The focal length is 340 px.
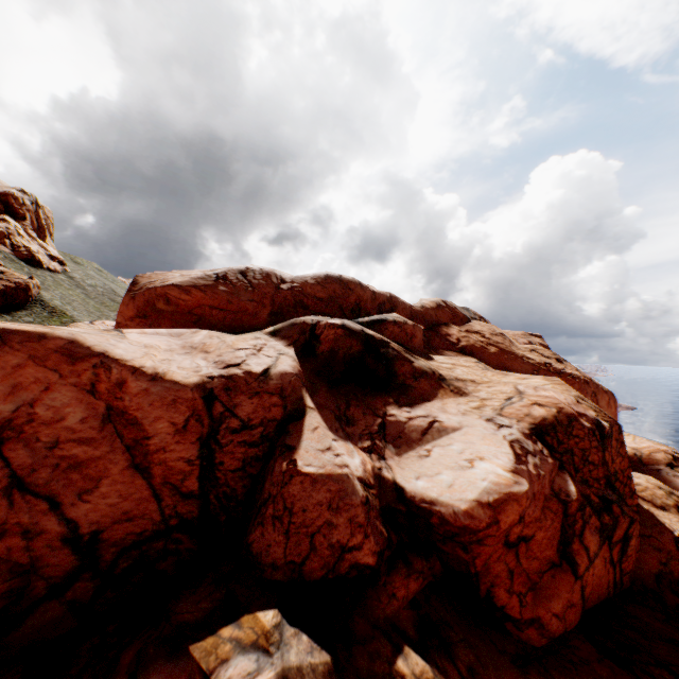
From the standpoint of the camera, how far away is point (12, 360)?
12.7 meters

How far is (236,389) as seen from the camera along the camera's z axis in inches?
623

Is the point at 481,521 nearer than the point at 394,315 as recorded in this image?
Yes

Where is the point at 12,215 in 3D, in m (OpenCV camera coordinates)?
(-61.76, -23.32, 64.06)

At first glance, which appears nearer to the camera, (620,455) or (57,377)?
(57,377)

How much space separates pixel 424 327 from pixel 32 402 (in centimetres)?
2688

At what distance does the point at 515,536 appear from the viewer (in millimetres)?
12633

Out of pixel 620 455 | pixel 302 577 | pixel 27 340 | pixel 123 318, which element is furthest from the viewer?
pixel 123 318

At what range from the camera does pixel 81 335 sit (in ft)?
45.8

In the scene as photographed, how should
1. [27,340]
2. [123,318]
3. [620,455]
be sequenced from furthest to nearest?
1. [123,318]
2. [620,455]
3. [27,340]

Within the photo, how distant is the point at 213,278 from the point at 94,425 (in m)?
13.9

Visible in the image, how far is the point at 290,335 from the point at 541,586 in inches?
662

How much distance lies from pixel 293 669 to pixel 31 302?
193 feet

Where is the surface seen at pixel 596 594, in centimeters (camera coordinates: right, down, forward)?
(1093, 1084, 1443)

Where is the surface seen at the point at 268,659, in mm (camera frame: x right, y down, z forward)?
(-1852, 8399, 8914)

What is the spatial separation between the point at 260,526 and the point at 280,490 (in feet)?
4.92

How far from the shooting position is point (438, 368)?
74.9ft

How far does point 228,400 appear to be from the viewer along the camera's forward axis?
15.4 metres

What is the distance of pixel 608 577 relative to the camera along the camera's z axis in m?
15.0

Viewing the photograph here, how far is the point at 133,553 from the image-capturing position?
43.9ft

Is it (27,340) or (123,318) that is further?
(123,318)

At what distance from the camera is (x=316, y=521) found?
12.3 meters

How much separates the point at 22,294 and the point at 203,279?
1558 inches
